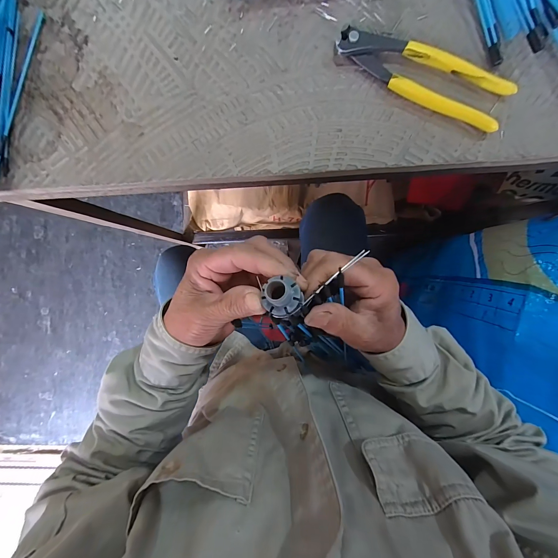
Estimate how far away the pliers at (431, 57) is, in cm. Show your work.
Edge pixels: (334, 45), (496, 120)
Real size across the view ≈ 16.6 cm
Size in the image = √((496 - 334)² + (120 - 45)²) = 179 px
Focal length ≈ 280 px
Distance from the camera = focal length × real size / size in the image = 280 × 16.6 / 179 = 26.0 cm
